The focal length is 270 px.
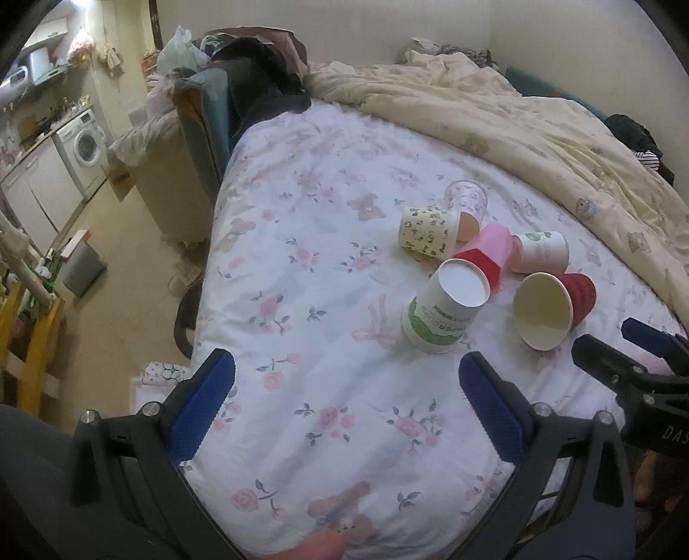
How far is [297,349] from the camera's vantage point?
0.822 ft

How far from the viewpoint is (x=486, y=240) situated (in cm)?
28.5

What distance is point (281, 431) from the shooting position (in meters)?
0.191

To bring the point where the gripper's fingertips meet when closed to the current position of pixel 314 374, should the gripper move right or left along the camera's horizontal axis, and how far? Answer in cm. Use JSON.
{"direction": "left", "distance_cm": 2.9}

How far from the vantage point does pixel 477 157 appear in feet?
1.703

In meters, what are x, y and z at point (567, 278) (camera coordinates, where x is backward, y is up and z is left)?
(-0.226, -0.002, -0.254)

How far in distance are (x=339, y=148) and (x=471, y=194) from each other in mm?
308

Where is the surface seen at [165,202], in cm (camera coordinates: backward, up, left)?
(-73.3, 25.6, 62.0)

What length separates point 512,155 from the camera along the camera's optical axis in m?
0.451

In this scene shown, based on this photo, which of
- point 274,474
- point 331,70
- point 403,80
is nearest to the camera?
point 274,474

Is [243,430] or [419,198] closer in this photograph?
[243,430]

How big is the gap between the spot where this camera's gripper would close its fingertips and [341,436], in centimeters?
12.0

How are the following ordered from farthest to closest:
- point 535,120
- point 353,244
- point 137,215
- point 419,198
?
point 137,215
point 535,120
point 419,198
point 353,244

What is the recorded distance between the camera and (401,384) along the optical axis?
233 mm

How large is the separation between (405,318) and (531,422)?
0.214 meters

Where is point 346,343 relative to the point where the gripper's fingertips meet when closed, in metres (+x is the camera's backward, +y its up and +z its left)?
(-0.129, -0.031, 0.000)

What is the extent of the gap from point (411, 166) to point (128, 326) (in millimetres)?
1137

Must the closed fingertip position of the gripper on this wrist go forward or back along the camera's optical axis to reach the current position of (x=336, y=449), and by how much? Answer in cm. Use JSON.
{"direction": "forward", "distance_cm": 5.7}

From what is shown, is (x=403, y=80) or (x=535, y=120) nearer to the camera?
(x=535, y=120)

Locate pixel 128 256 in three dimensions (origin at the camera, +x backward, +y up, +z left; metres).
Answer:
(-1.010, 0.102, 1.104)

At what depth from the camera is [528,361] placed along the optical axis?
239mm

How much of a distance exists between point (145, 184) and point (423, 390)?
942 mm

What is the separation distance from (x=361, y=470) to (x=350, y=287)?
0.647 feet

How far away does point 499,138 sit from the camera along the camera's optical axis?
466 millimetres

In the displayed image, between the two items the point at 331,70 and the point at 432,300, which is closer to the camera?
the point at 432,300

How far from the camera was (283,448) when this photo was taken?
0.180 metres

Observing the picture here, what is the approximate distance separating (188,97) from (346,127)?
387mm
